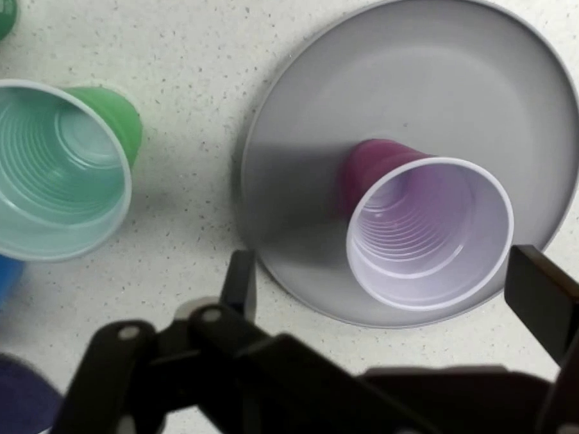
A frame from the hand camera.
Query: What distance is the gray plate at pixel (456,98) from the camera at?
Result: 346 millimetres from the camera.
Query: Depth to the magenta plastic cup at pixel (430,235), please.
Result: It's 326 millimetres away.
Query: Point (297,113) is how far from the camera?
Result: Roughly 337 millimetres from the viewpoint.
